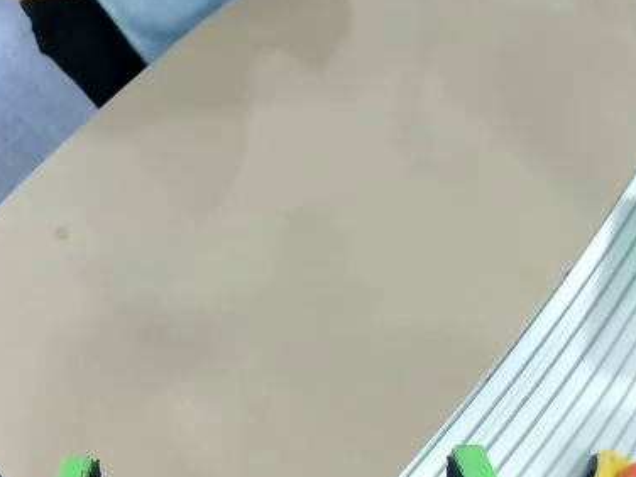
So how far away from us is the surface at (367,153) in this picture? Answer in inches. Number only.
30.3
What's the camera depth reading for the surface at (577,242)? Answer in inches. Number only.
28.8
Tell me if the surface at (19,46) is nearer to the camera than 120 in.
yes
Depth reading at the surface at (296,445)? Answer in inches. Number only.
25.3
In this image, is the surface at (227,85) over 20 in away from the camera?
yes
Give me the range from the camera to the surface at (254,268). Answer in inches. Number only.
28.1
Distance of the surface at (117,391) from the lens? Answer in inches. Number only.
26.0
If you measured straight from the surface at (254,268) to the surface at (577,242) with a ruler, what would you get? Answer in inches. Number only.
15.9
